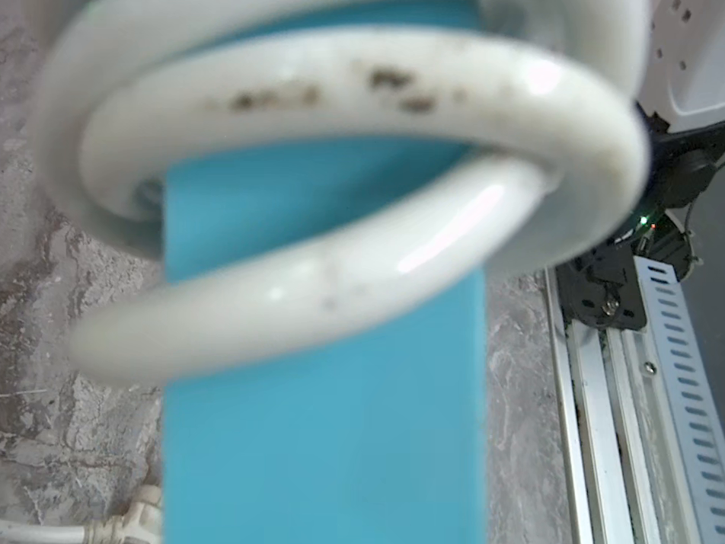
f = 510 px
[INFO] lens-to-surface at (x=588, y=418) distance: 38.8 centimeters
[INFO] the surface at (x=38, y=353) depth value: 30.2 centimeters
[INFO] farther of the surface at (x=582, y=362) and the surface at (x=696, y=129): the surface at (x=582, y=362)
[INFO] greater camera distance (the surface at (x=48, y=343), the surface at (x=694, y=539)): the surface at (x=694, y=539)
[INFO] the surface at (x=582, y=362) ↔ the surface at (x=694, y=539) distance: 12.1 centimeters
